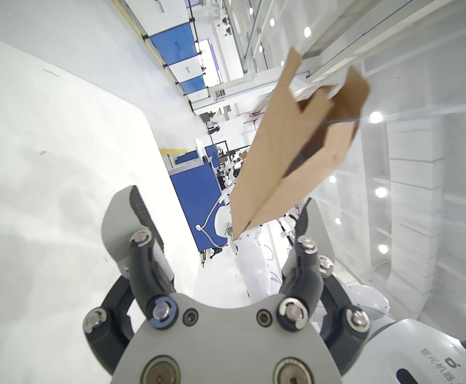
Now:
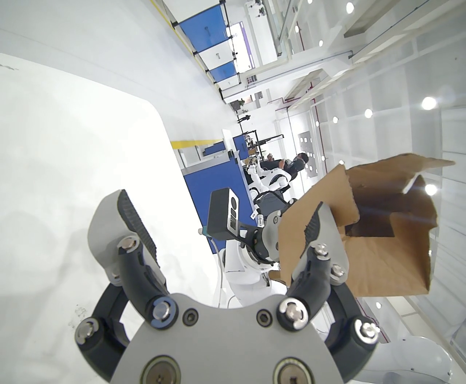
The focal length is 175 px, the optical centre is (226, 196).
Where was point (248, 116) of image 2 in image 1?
[218, 128]
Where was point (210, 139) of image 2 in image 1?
[182, 148]
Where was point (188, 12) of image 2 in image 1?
[158, 27]
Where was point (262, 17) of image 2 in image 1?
[229, 36]
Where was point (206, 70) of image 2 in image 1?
[176, 83]
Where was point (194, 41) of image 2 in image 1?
[165, 54]
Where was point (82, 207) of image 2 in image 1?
[106, 180]
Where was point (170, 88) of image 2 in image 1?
[142, 98]
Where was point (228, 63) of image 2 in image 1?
[197, 77]
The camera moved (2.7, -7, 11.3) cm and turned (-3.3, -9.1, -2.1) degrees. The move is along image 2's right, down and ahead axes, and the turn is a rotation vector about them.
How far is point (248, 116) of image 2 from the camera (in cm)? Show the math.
In image 1: (218, 128)
Lens distortion: small
Corrected for the turn = (218, 128) rotated by (3.3, 9.1, 2.1) degrees = (249, 116)
Shift in x = 249 - 248 = 1 px, too small to triangulate
Depth by eye ≈ 621.8 cm
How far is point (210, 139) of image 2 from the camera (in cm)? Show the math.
In image 1: (182, 148)
Lens distortion: small
Corrected for the turn = (182, 148) rotated by (3.3, 9.1, 2.1) degrees = (212, 137)
Shift in x = 212 - 210 = 2 px, too small to triangulate
Depth by eye ≈ 380.1 cm
